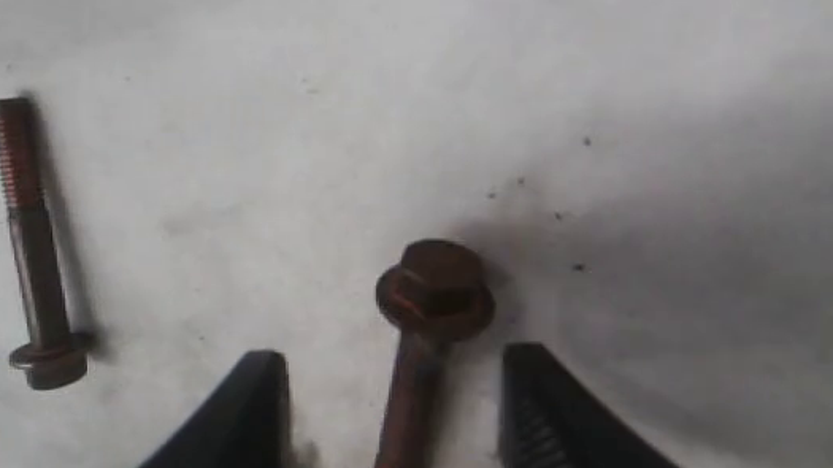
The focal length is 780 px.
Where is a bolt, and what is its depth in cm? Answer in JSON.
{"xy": [51, 360], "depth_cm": 19.9}
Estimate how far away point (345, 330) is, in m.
0.16
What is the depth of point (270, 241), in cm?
16.5
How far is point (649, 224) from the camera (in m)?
0.12
